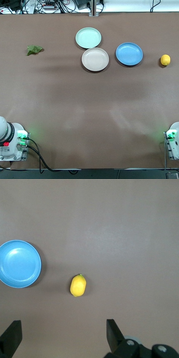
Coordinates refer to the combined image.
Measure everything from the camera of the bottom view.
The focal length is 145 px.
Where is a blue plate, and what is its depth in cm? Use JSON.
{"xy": [17, 264], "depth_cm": 61.5}
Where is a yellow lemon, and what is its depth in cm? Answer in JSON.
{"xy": [78, 285], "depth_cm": 55.4}
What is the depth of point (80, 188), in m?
0.570
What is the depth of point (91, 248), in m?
0.598
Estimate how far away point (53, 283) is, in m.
0.625
